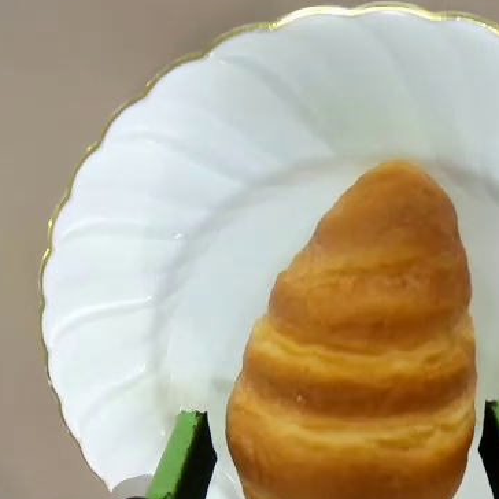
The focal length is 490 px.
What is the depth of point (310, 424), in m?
0.113
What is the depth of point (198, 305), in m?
0.144
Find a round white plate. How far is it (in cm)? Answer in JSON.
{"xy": [158, 218], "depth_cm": 13.4}
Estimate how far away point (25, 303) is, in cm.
16.5
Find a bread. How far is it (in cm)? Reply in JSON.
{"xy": [362, 357], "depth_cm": 11.1}
